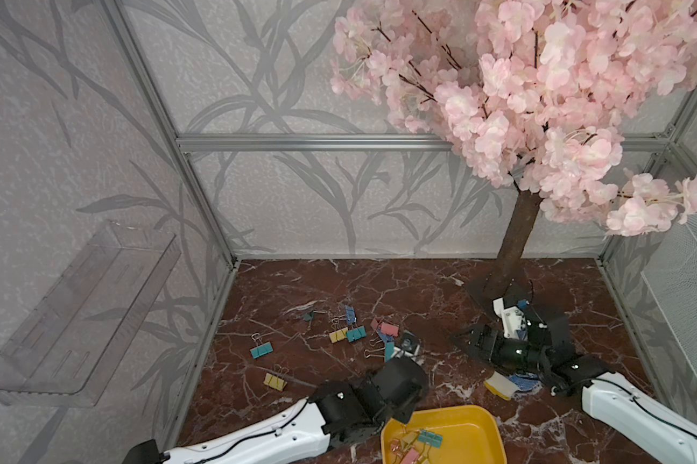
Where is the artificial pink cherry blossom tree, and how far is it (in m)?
(522, 79), 0.481 m
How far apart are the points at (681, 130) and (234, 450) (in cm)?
111.5
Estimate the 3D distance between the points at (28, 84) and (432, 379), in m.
0.913
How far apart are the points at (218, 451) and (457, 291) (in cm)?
81.5
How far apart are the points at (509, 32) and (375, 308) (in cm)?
78.2
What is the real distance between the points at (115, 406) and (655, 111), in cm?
134.5
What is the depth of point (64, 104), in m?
0.673
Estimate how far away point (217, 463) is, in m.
0.438
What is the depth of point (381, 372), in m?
0.572
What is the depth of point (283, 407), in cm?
92.8
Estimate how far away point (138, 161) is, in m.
0.859
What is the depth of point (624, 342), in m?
1.040
